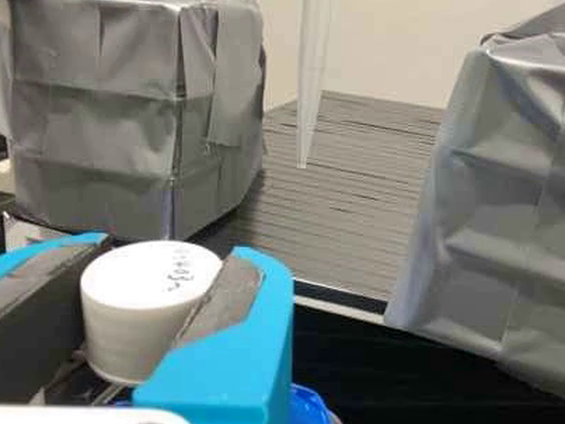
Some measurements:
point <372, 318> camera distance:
0.276 m
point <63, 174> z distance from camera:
0.309 m
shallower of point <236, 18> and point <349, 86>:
point <236, 18>
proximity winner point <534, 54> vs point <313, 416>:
point <534, 54>
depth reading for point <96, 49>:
0.284 m
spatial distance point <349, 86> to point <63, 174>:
0.560 m
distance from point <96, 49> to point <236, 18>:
0.075 m
